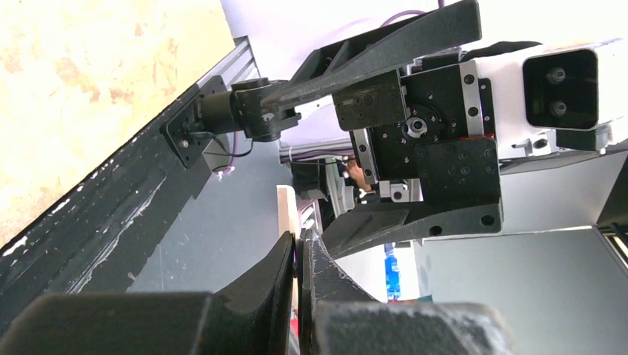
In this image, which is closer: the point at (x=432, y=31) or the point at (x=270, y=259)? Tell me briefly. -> Closer: the point at (x=270, y=259)
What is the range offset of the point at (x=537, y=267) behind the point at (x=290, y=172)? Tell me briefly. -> Just about 2.087 m.
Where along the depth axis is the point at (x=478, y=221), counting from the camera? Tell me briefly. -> Close to 0.197 m.
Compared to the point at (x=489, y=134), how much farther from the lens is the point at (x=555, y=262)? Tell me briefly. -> 2.799 m, approximately.
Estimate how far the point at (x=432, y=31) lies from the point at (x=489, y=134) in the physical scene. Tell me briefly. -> Looks like 0.075 m.
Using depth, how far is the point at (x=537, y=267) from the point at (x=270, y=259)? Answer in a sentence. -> They're about 3.668 m apart.
